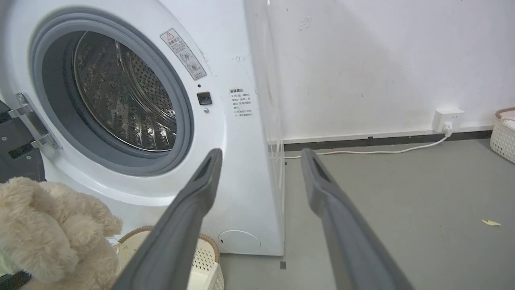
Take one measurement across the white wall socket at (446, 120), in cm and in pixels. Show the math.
Actual size ≈ 10.9 cm
Endpoints: (433, 120), (462, 120)
Size in the image = 462 − 433 = 29 px
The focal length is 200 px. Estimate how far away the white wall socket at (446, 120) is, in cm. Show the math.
Depth = focal length × actual size ÷ size in the image = 200 × 10.9 ÷ 29 = 75.2 cm
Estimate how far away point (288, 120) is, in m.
0.90
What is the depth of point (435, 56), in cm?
68.9
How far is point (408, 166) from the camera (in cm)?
76.3
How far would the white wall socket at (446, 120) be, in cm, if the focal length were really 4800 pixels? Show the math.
Depth = focal length × actual size ÷ size in the image = 4800 × 10.9 ÷ 29 = 1804.1 cm
